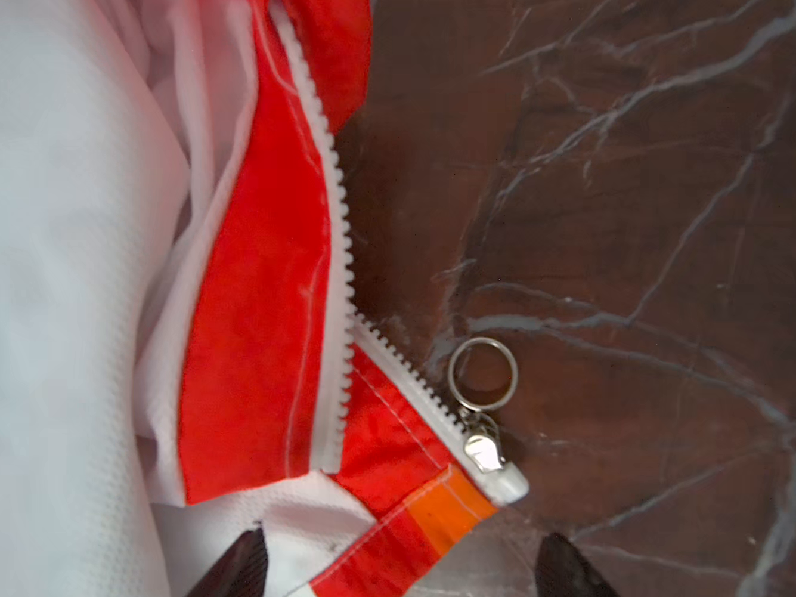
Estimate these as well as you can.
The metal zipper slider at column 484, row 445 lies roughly 3 centimeters from the fingertips.
